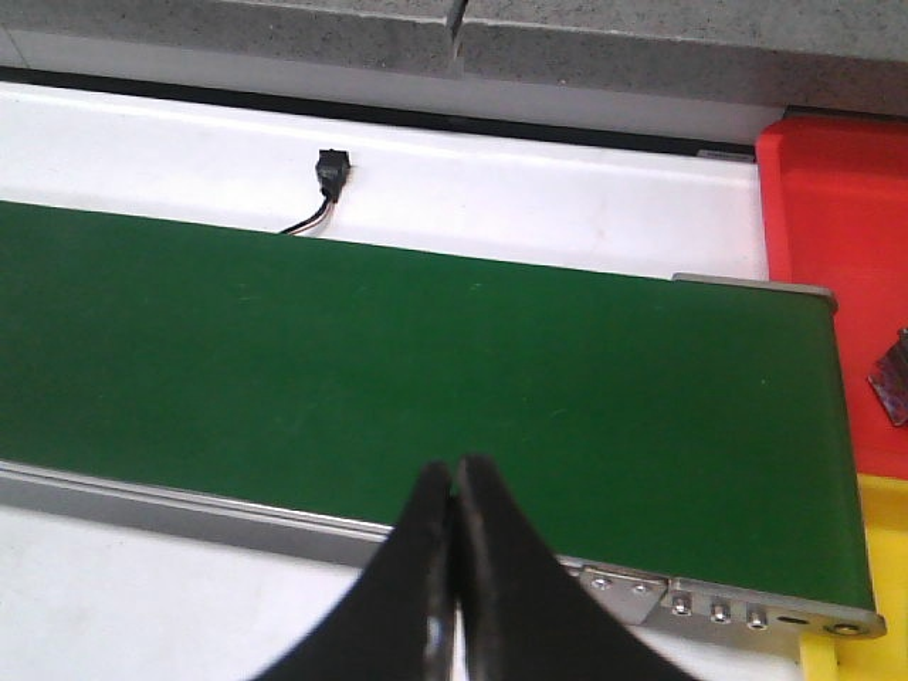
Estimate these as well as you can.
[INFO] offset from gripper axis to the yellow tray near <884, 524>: 20.7 cm right and 14.1 cm down.
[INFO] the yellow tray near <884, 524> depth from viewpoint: 34.3 cm.
